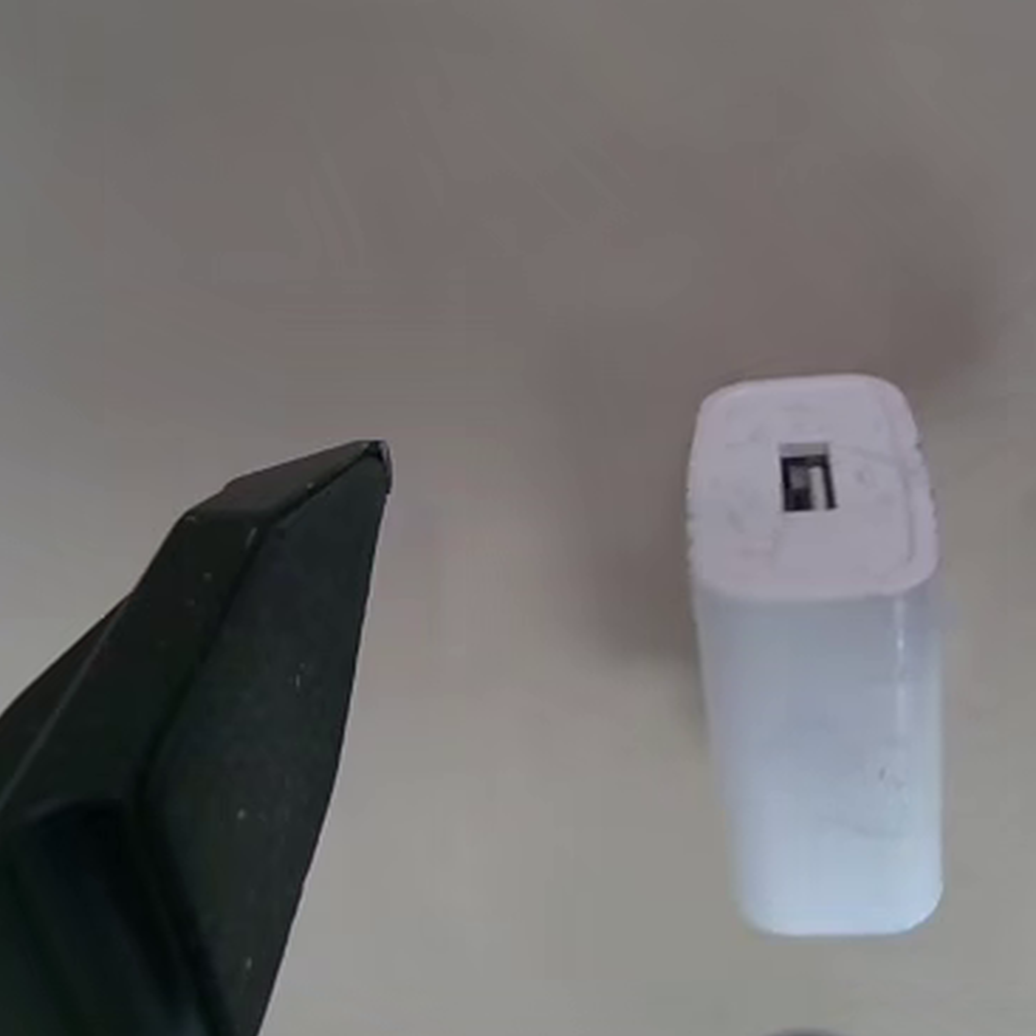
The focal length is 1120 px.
Operator: How far is the small white boxy plastic charger from me, looking through this camera? Measure in millimeters.
Robot: 104
Operator: Not the length, the width: how wide is the small white boxy plastic charger? Measure in millimeters.
Robot: 22
Operator: Need the small white boxy plastic charger's length. Measure in millimeters.
Robot: 61
